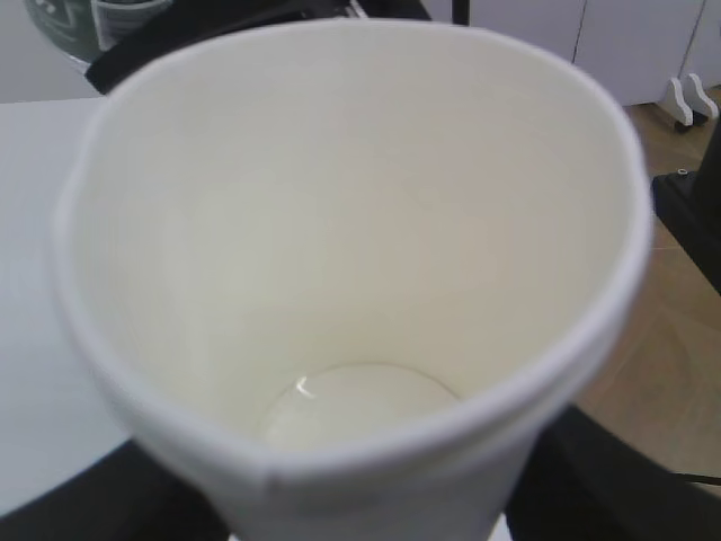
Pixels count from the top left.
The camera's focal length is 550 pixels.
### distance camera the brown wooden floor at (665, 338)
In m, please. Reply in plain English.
The camera is separated from the brown wooden floor at (665, 338) by 1.28m.

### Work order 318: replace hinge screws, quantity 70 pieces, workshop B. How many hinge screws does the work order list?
70 pieces

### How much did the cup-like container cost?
I can't tell from the photo.

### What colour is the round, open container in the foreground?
White or off-white

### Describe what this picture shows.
A pale, empty cup-like container fills most of the close-up view, with a light tabletop, dark parts and a brown floor behind it.

